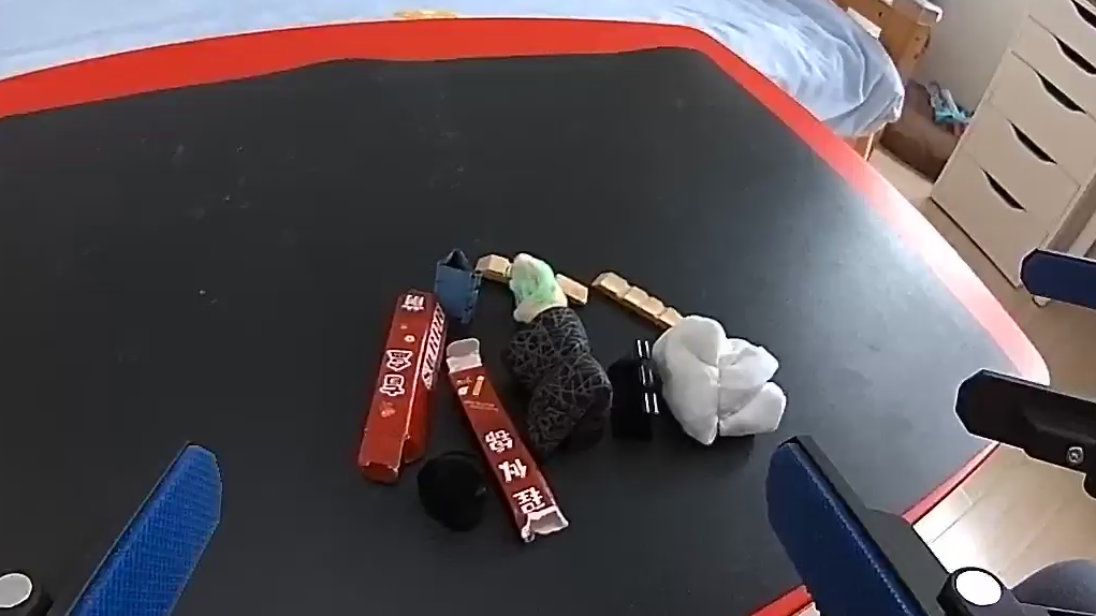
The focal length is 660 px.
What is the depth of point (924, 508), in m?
0.271
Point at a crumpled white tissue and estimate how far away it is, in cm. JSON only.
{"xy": [721, 381], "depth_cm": 27.9}
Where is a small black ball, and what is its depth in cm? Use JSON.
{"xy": [451, 487], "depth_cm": 24.0}
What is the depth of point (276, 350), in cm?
29.2
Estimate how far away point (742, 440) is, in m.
0.292
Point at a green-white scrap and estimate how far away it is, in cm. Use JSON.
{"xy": [535, 284], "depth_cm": 31.9}
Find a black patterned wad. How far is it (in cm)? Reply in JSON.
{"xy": [558, 381], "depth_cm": 26.3}
